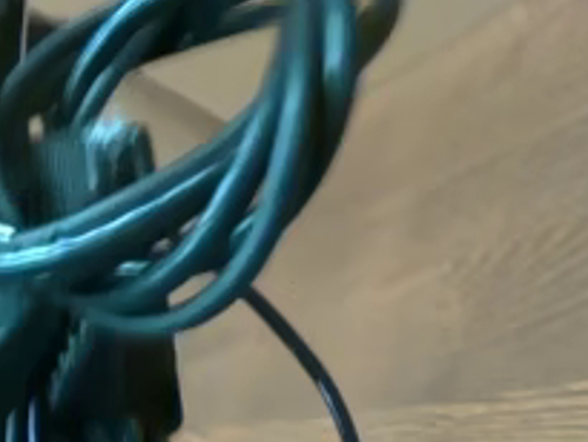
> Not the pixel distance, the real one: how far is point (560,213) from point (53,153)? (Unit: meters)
0.540 m or so.
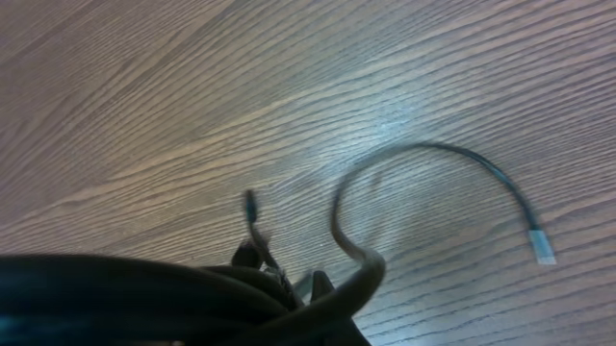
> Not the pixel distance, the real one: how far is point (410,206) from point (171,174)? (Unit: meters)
0.245 m or so.
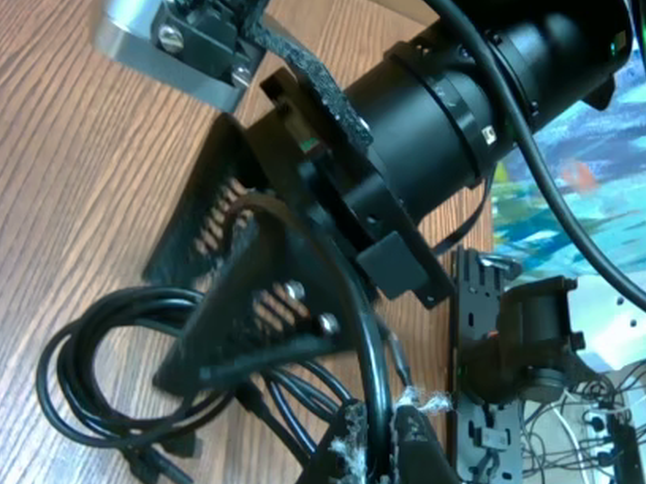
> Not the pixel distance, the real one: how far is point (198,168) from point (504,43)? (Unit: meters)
0.125 m or so.
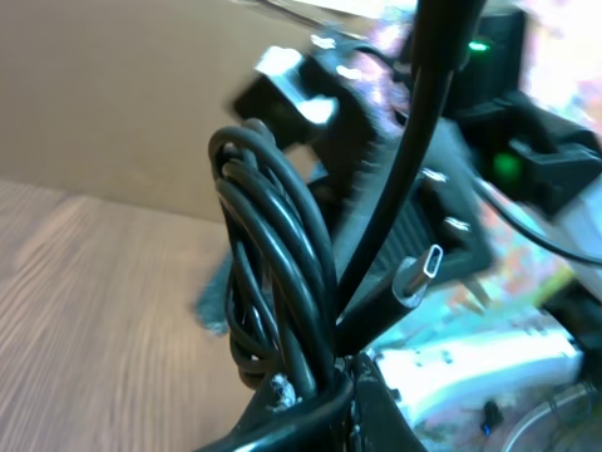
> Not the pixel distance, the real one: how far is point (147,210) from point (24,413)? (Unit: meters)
0.474 m or so.
